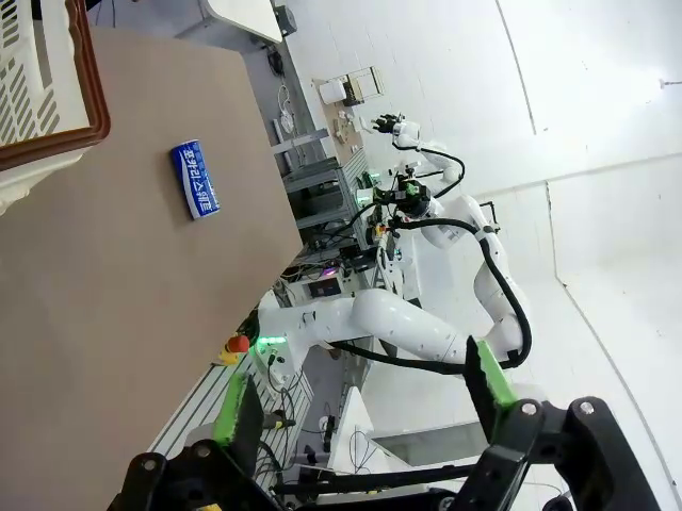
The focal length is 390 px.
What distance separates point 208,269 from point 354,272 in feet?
7.870

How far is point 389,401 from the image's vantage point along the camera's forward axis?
3490 mm

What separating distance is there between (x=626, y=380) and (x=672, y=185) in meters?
2.559

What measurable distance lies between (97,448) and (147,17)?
7.430 feet

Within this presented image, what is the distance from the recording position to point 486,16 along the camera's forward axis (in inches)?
122.81

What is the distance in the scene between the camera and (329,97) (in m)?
2.422

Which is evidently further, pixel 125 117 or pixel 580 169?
pixel 580 169

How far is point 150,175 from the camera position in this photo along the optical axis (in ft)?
1.784

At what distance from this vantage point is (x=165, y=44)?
60.9 centimetres

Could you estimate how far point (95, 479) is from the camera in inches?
12.77

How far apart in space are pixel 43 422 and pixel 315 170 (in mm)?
2643

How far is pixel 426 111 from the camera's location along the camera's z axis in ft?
12.319

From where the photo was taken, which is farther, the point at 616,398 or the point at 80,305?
the point at 616,398

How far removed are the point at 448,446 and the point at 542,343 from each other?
263.7 centimetres

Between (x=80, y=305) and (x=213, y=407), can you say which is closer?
(x=80, y=305)

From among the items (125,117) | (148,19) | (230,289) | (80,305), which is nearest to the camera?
(80,305)

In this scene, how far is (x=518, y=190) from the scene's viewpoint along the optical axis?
386.0 cm

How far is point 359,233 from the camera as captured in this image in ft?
8.730

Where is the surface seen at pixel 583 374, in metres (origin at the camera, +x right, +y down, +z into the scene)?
(2.003, 0.936, 2.689)

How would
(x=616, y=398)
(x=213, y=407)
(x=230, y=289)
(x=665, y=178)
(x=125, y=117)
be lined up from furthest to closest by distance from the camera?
(x=665, y=178), (x=616, y=398), (x=213, y=407), (x=230, y=289), (x=125, y=117)

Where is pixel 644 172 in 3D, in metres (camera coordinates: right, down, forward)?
(3.388, -0.997, 3.322)

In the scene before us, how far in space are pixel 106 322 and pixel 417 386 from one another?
11.451 ft

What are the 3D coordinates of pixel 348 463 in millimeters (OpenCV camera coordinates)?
(21, 636, 1106)
